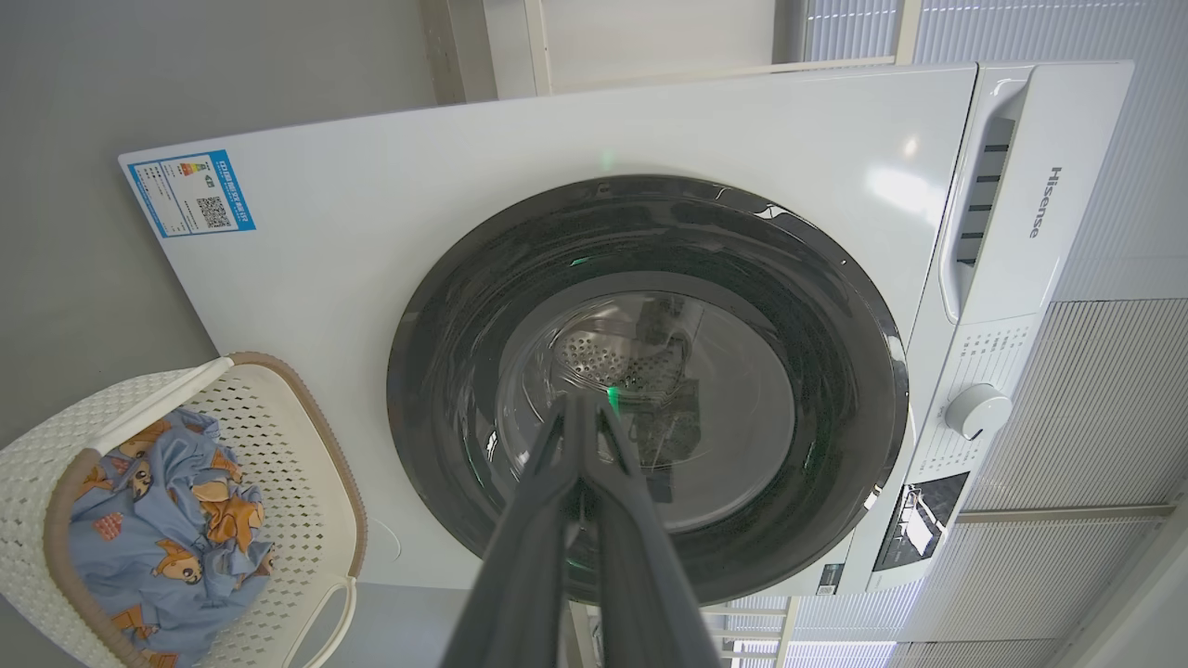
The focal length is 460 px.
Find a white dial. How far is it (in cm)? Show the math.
Location: (974, 411)
Edges: (957, 432), (999, 390)
Span in pixels = sqrt((999 - 957)**2 + (432 - 390)**2) = 59 px
Actual span ~ 5.0 cm
Depth = focal length * actual span / span in pixels = 460 * 5.0 / 59 = 39.0 cm
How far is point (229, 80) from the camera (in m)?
0.470
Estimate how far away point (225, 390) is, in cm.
40.7
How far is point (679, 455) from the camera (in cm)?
49.9
